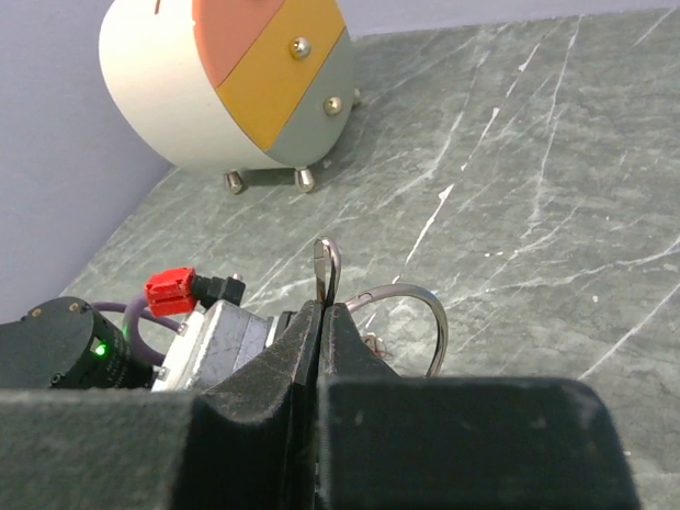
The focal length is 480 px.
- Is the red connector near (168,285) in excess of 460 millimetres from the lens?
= Nope
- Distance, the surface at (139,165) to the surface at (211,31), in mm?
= 412
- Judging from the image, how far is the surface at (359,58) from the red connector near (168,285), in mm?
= 603
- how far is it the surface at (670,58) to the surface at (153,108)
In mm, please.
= 517
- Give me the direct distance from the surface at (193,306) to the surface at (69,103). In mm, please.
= 617
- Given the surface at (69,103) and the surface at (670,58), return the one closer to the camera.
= surface at (670,58)
